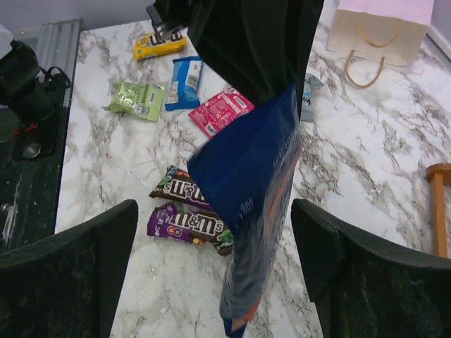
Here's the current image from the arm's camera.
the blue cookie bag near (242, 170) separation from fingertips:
4 centimeters
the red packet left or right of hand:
right
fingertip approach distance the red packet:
31 centimeters
